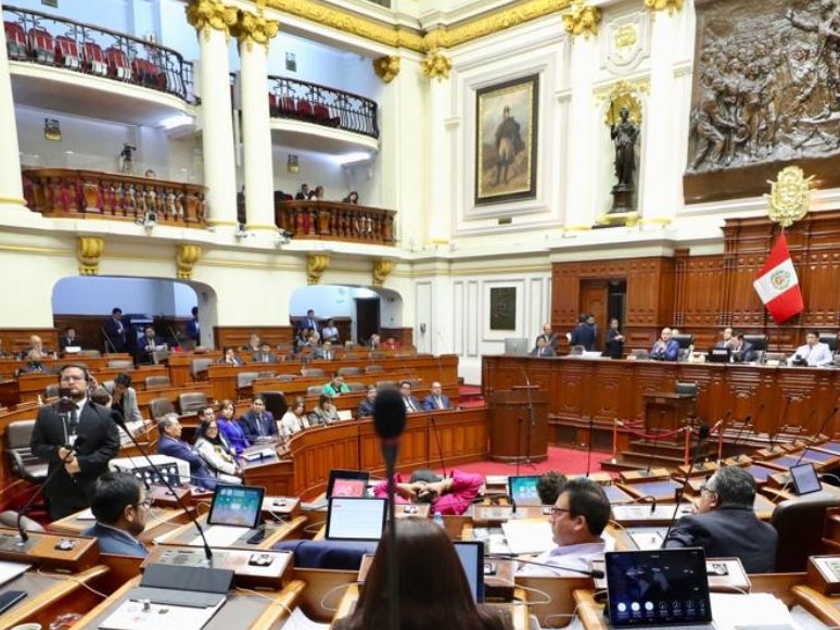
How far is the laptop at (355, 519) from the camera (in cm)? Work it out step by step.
Endpoints: (326, 518), (384, 518)
Actual span ≈ 27.6 cm
Apparent span = 384 − 326 = 58 px
Focal length ≈ 630 px
Distance from the camera = focal length × actual span / apparent span = 630 × 27.6 / 58 = 299.8 cm
